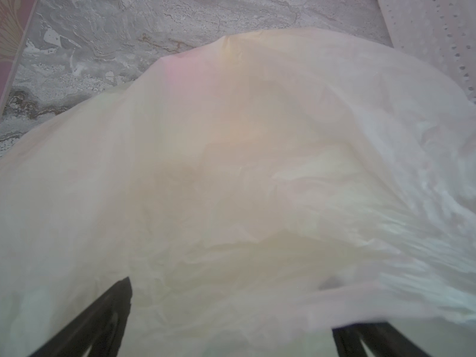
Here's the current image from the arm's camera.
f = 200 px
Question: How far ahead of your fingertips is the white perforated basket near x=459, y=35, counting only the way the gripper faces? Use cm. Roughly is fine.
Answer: around 25 centimetres

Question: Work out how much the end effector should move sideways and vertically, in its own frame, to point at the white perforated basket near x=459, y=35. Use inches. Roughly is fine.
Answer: right: 12 inches, up: 5 inches

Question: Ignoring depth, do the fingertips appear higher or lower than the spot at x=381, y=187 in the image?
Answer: lower

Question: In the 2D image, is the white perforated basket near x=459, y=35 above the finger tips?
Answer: yes

